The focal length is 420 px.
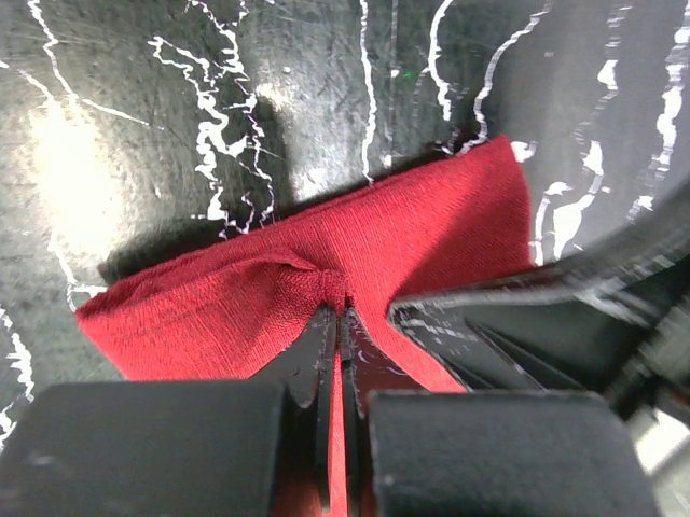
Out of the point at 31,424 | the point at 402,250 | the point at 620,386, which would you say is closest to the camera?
the point at 31,424

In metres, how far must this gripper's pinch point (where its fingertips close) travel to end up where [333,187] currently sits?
0.05

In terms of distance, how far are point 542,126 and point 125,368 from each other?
178 millimetres

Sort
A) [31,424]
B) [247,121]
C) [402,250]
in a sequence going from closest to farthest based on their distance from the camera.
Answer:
[31,424] < [247,121] < [402,250]

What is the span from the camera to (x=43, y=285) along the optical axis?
0.14 metres

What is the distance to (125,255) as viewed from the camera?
0.14 m

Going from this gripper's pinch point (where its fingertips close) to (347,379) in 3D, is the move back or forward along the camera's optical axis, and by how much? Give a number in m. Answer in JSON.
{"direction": "back", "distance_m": 0.064}

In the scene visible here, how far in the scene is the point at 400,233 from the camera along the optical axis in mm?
155

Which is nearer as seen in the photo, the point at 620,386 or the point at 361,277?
the point at 620,386

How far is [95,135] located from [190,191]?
0.03 meters

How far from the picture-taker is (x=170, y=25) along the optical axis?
0.12 m

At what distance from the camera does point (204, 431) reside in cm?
3.2

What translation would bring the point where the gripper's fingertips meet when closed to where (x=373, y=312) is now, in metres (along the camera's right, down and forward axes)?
(0.013, 0.001, 0.022)

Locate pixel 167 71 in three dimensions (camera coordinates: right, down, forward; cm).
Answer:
(-5.3, -5.6, 12.3)

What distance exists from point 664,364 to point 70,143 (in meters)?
0.17

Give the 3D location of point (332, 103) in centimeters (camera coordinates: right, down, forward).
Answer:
(-0.5, -5.3, 14.0)

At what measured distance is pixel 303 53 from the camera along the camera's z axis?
0.13 metres

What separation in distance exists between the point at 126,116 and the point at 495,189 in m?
0.13

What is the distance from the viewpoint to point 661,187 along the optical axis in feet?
0.66

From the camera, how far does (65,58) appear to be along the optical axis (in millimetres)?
114

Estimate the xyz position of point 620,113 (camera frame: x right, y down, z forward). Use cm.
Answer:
(11.6, -6.3, 17.6)

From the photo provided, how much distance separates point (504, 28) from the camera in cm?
14.5

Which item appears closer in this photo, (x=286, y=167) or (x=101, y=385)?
(x=101, y=385)

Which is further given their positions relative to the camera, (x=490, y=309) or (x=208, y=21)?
(x=490, y=309)

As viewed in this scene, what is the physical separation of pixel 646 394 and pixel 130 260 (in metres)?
0.16

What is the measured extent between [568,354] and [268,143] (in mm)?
118

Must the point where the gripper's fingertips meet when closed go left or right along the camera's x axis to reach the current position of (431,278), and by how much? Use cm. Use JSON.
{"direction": "right", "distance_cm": 3.6}
